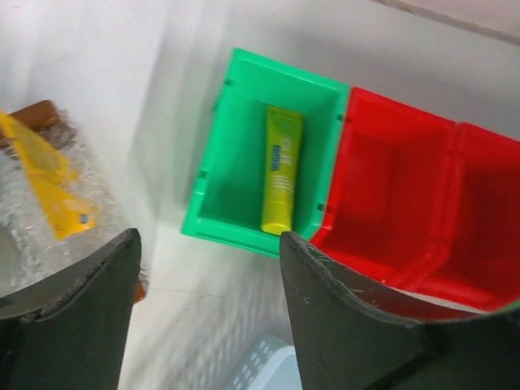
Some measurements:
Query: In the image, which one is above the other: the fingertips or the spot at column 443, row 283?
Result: the fingertips
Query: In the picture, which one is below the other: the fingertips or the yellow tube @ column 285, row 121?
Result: the fingertips
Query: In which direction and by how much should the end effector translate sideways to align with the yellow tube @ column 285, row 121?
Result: right: 8.4 centimeters
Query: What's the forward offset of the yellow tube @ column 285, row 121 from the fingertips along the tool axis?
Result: around 23.7 centimeters
